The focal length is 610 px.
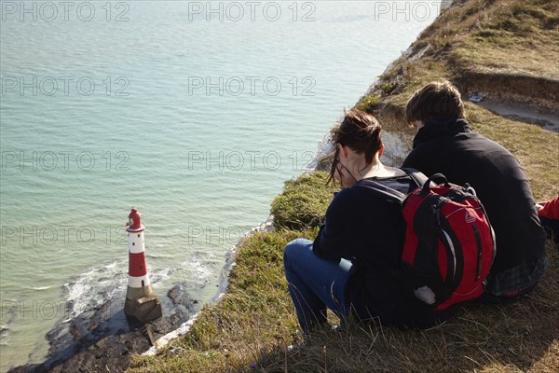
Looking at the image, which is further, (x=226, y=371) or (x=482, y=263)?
(x=226, y=371)

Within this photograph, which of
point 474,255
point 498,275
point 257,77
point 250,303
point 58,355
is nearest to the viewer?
point 474,255

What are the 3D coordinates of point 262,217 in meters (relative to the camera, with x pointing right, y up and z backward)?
(-0.55, -1.00, -19.50)

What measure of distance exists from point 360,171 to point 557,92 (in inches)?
419

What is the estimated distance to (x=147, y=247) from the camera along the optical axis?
56.6 ft

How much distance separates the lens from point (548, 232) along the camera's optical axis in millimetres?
5750

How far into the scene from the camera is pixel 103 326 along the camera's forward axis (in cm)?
1277

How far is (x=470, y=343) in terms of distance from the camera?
170 inches

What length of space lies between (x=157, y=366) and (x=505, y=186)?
3.53 meters

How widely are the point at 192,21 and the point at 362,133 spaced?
54.2 meters

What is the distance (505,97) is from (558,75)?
124 centimetres

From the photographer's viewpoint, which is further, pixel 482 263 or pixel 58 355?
pixel 58 355

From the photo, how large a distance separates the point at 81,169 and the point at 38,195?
9.49 ft

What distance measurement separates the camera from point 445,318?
4398 millimetres

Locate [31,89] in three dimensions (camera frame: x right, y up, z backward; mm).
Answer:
(-13690, 5368, -33656)

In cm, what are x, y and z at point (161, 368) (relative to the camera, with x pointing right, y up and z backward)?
(-107, -166, -556)

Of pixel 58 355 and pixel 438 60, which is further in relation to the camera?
pixel 438 60

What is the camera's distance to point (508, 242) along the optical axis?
425cm

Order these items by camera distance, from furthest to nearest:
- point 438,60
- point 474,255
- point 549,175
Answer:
1. point 438,60
2. point 549,175
3. point 474,255

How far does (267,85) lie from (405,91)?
22216 millimetres

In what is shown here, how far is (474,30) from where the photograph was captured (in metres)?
17.6

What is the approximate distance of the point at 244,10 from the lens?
61.2 meters

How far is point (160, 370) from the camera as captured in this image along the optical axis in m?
5.50
